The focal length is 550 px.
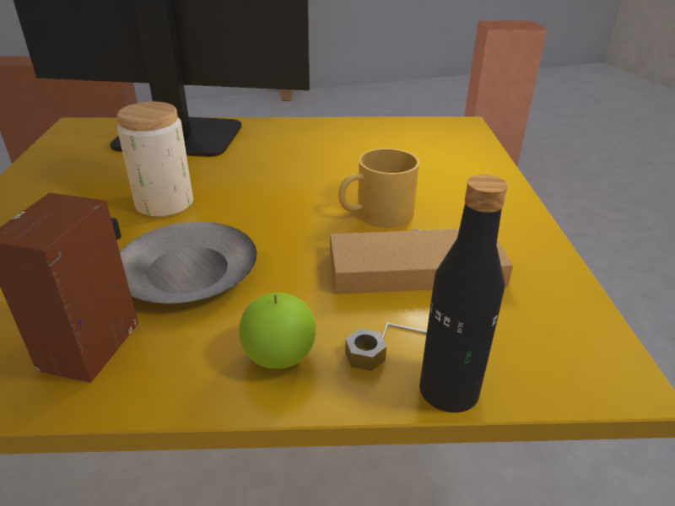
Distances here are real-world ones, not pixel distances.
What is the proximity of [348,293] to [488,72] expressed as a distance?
1.960m

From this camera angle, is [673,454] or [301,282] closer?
[301,282]

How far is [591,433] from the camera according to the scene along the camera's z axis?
0.529 metres

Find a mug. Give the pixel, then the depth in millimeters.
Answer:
[384, 190], 767 millimeters

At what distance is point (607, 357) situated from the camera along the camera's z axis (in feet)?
1.926

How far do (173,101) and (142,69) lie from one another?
8.2cm

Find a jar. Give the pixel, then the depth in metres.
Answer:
[155, 158], 0.761 metres

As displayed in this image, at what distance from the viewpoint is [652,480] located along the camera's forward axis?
135.7 cm

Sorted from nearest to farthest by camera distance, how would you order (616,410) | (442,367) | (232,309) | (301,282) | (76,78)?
(442,367), (616,410), (232,309), (301,282), (76,78)

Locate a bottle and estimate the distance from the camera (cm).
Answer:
(466, 303), 44.9 cm

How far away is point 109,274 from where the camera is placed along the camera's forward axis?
554 mm

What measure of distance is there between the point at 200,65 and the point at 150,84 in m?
0.097

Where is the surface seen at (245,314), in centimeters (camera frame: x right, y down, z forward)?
(-9.2, 6.1, 54.7)

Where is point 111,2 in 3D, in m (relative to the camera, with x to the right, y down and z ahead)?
(-0.389, -0.433, 0.940)

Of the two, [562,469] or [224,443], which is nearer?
[224,443]

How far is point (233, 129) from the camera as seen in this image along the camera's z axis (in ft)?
3.552

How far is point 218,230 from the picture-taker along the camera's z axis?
0.760m

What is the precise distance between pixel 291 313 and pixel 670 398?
0.386 metres

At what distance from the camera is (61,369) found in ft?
1.804

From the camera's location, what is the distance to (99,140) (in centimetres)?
105.6

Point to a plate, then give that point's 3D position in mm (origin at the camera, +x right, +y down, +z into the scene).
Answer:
(186, 261), at (-199, 12, 719)
